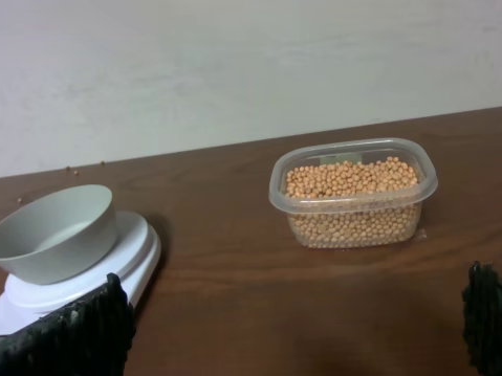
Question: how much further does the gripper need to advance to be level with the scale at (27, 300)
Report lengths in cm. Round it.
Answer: 17 cm

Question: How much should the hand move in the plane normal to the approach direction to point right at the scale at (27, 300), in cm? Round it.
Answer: left: 24 cm, down: 15 cm

